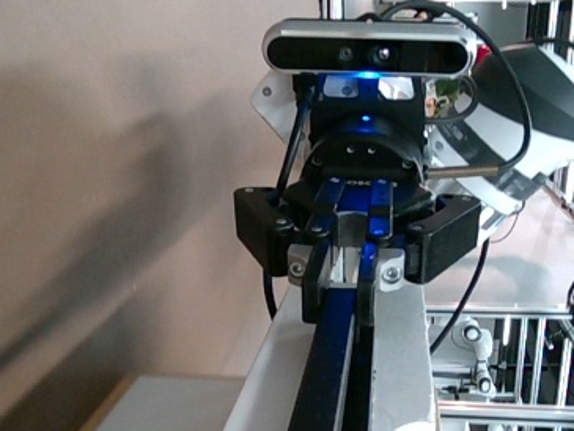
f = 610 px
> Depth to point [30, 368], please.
~310 mm.
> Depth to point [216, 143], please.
~620 mm.
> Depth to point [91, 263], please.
~371 mm.
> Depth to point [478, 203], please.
~316 mm.
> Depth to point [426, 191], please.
~311 mm.
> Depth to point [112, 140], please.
~400 mm.
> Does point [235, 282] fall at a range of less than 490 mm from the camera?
No.
